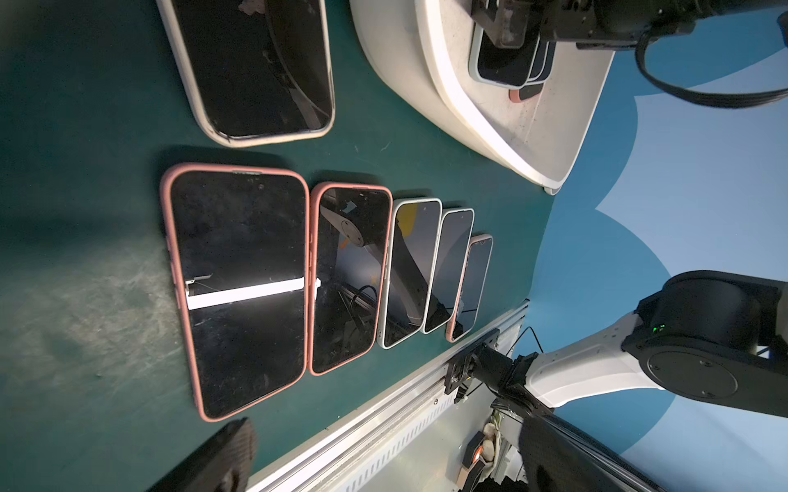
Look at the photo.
What depth would a depth sensor at the camera report for the pink-cased phone @ (190, 166) (cm)?
=> 12.9 cm
Does the pink-cased phone @ (190, 166) lie on the left-hand or right-hand side of the gripper?
=> left
For the fingers to point straight at the top phone @ (351, 209), how much horizontal and vertical travel is needed (cm)?
=> left by 2.8 cm; up by 3.0 cm
Please tell me if, in the camera image, the end effector must shift up or down to be aimed at the pink-cased phone @ (190, 166).
=> up
find the forward offset of the top phone @ (351, 209) from the fingertips along the gripper's axis
Give it in cm.
=> 13.9 cm
